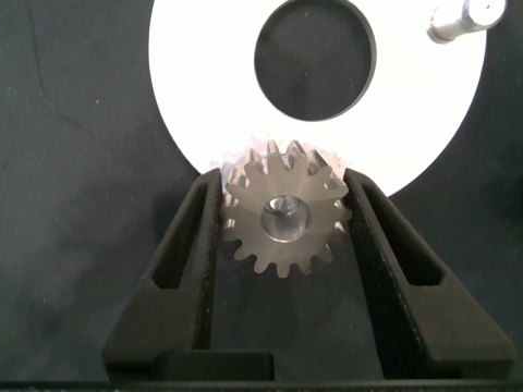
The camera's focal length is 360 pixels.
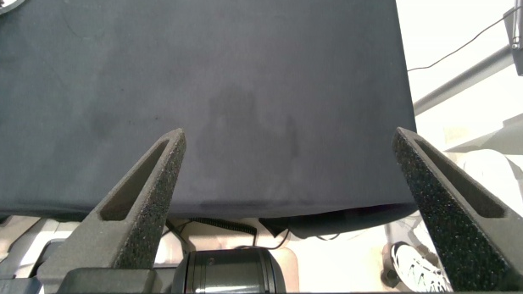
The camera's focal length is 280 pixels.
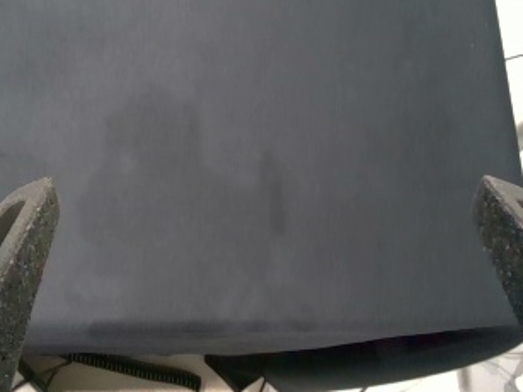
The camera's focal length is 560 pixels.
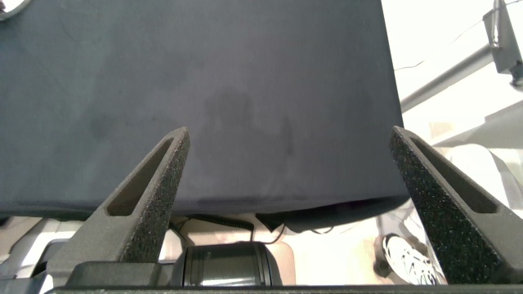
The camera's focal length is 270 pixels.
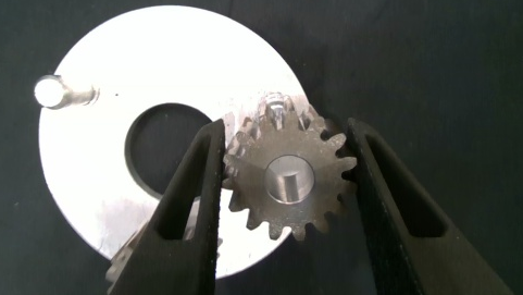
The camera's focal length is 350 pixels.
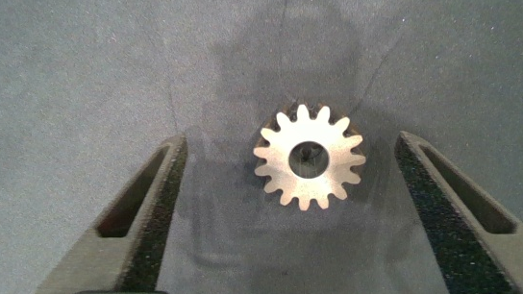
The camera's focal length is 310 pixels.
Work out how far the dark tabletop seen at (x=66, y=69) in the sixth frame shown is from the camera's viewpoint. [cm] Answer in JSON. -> {"result_cm": 14.4}
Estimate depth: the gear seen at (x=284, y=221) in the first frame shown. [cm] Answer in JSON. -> {"result_cm": 11.6}
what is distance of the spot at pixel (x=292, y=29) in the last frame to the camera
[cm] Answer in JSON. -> {"result_cm": 12.8}
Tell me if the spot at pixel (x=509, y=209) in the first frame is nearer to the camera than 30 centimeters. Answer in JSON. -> {"result": true}
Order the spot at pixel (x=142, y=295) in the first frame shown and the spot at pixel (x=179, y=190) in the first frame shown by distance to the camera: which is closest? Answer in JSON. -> {"result": "spot at pixel (x=142, y=295) in the first frame shown"}
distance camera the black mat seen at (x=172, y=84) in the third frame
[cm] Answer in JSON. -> {"result_cm": 37.4}
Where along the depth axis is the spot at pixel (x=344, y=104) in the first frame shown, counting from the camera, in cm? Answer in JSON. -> {"result_cm": 15.6}
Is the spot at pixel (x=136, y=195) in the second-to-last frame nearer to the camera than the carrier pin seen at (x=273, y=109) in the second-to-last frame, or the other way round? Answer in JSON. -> {"result": "carrier pin seen at (x=273, y=109) in the second-to-last frame"}
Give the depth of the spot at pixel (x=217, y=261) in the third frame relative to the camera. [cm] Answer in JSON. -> {"result_cm": 34.8}
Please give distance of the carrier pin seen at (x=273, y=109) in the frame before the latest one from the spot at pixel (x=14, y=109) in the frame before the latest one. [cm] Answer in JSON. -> {"result_cm": 14.9}
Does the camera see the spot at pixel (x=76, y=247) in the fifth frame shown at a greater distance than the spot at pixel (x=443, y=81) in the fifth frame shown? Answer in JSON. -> {"result": true}
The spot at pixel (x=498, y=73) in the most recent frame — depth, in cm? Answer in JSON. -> {"result_cm": 12.4}
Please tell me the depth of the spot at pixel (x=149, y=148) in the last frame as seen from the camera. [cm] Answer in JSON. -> {"result_cm": 15.0}
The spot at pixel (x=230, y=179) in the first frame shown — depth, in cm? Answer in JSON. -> {"result_cm": 11.1}
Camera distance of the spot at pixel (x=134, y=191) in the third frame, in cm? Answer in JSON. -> {"result_cm": 34.8}
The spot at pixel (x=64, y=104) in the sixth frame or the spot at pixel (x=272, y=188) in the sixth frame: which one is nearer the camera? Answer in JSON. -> {"result": "spot at pixel (x=272, y=188) in the sixth frame"}
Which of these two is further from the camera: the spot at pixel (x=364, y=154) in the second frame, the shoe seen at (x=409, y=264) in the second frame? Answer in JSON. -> {"result": "shoe seen at (x=409, y=264) in the second frame"}
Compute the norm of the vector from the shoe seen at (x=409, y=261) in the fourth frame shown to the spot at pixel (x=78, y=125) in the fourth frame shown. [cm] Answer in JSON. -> {"result_cm": 111.1}
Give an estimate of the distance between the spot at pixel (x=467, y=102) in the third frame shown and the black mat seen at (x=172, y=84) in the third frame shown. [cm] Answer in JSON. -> {"result_cm": 21.6}
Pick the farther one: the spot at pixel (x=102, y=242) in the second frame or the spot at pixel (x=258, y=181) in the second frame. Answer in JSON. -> {"result": "spot at pixel (x=258, y=181) in the second frame"}
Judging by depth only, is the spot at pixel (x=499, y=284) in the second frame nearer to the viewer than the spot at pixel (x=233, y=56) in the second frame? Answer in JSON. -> {"result": true}
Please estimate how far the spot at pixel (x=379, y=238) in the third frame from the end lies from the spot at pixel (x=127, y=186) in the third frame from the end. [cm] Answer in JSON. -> {"result_cm": 119.5}
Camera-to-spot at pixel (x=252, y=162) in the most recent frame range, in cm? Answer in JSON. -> {"result_cm": 14.7}
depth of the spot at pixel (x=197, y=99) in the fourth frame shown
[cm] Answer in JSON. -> {"result_cm": 36.1}
